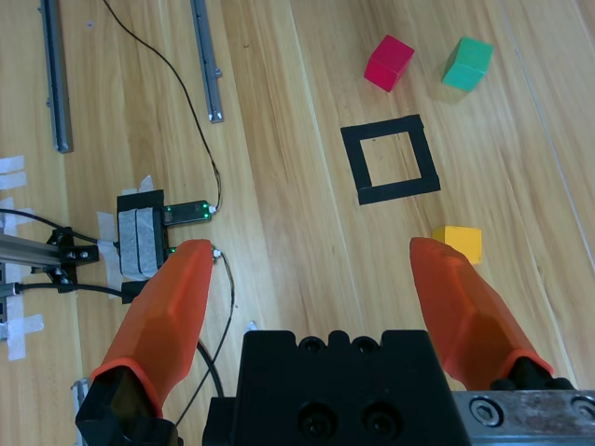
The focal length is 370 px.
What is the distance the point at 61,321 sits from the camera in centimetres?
40.5

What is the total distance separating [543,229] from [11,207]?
2.090 ft

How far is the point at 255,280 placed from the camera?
0.418m

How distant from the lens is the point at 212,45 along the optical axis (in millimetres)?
479

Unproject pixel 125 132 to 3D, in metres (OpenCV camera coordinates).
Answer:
(-0.214, -0.112, 0.453)

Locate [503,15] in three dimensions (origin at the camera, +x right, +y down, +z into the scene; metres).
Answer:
(0.279, -0.281, 0.496)

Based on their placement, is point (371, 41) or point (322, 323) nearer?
point (322, 323)

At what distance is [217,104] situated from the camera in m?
0.450

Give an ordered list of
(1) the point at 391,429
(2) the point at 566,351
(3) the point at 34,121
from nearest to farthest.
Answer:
(1) the point at 391,429
(2) the point at 566,351
(3) the point at 34,121

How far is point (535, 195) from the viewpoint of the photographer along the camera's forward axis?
1.455 feet

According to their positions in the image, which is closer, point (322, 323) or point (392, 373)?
point (392, 373)

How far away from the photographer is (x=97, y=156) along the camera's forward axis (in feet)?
1.465

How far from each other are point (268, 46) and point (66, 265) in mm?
363

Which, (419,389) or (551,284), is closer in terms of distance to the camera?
(419,389)

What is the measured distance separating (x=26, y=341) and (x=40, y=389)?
0.055 metres

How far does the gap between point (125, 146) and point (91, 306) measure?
0.194 metres

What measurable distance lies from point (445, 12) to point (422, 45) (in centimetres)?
6.2

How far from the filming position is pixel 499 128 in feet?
1.514

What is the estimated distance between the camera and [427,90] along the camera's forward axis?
1.546 ft

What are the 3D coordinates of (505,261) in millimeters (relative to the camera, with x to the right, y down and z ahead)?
(244, 46, 426)

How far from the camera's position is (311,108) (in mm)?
464

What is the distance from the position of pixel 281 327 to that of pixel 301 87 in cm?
29.7

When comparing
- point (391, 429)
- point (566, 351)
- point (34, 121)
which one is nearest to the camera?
point (391, 429)
